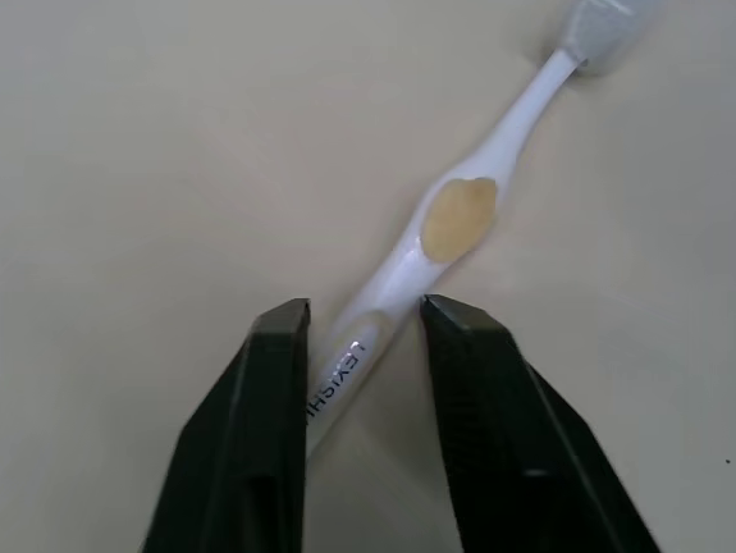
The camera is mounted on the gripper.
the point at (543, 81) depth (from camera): 10.8 cm
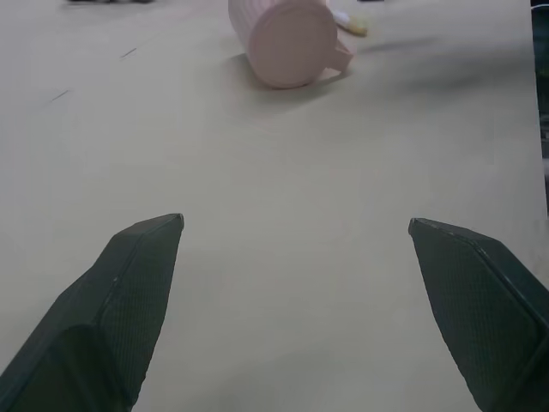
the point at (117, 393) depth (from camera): 6.3 cm
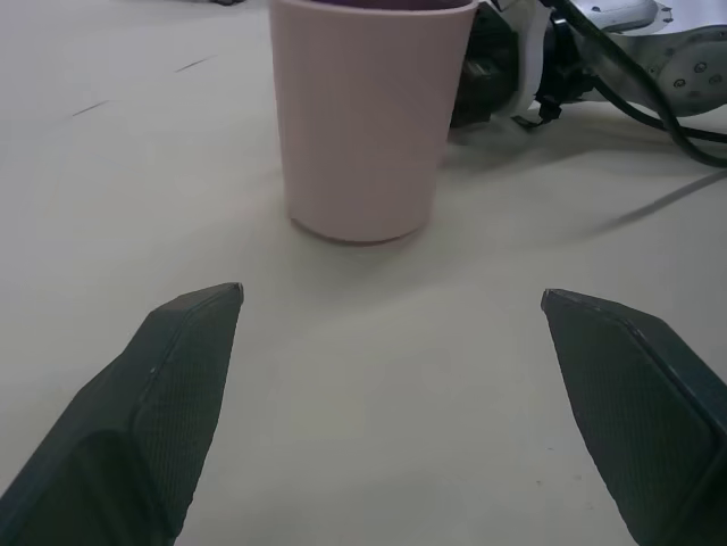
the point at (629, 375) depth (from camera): 7.1 cm
